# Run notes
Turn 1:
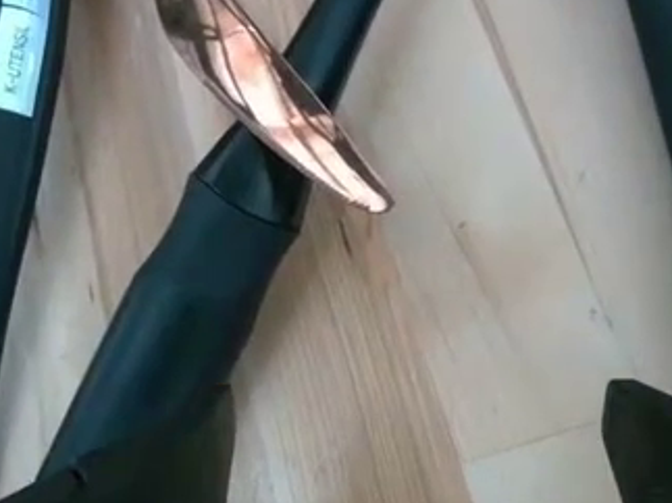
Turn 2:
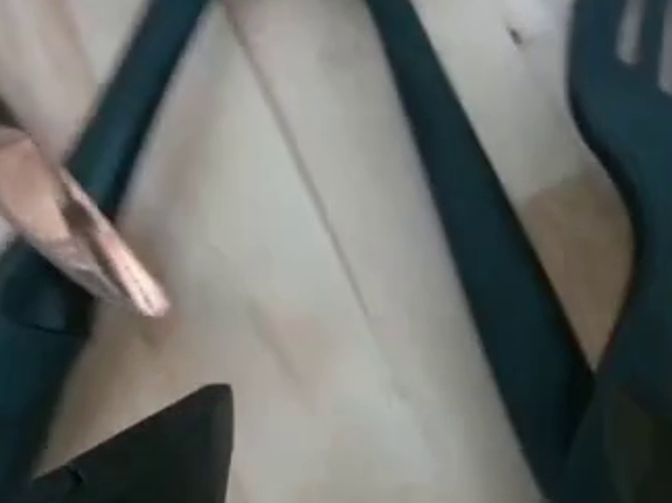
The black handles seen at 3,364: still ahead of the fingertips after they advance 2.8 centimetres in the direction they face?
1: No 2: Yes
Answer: 2
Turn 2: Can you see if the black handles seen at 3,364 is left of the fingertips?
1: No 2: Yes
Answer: 2
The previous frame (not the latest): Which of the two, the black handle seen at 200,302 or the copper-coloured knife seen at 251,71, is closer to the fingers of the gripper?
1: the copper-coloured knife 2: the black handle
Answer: 2
